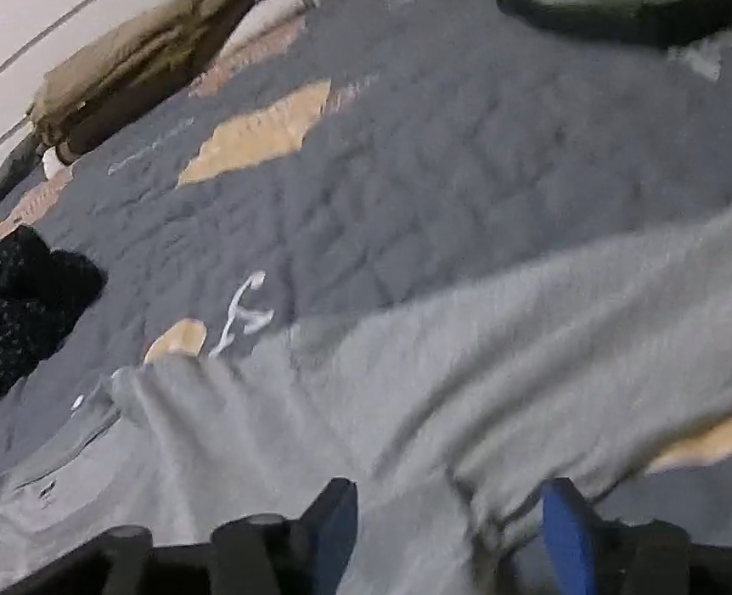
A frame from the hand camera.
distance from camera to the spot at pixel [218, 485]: 0.305 m
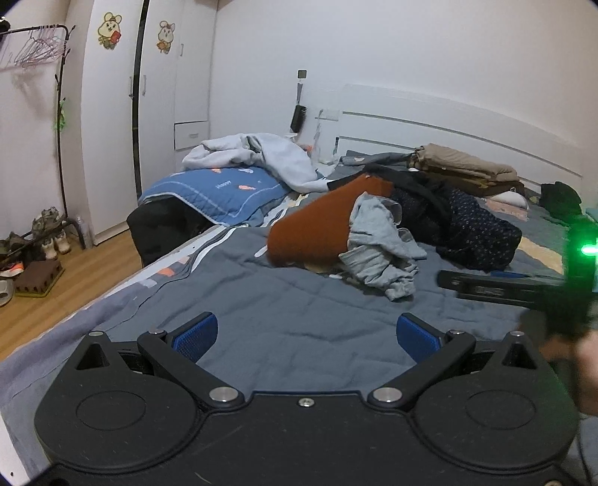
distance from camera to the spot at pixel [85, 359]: 0.067 m
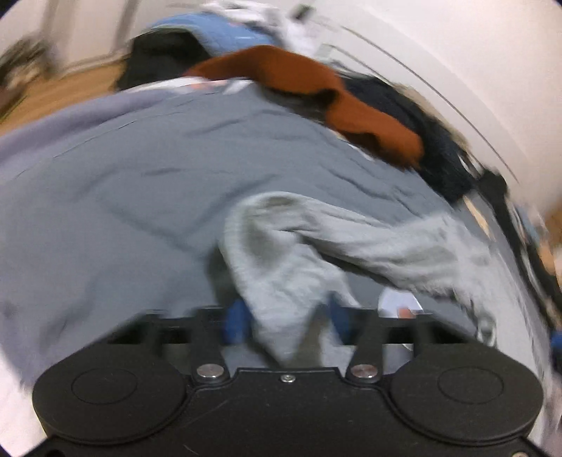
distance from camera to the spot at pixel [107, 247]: 0.141 m
